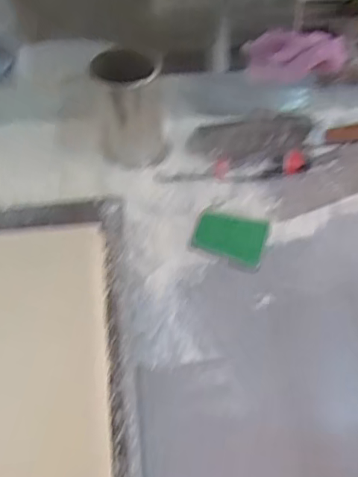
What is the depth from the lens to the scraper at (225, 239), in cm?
70.9
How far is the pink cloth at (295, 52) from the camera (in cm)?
80.1
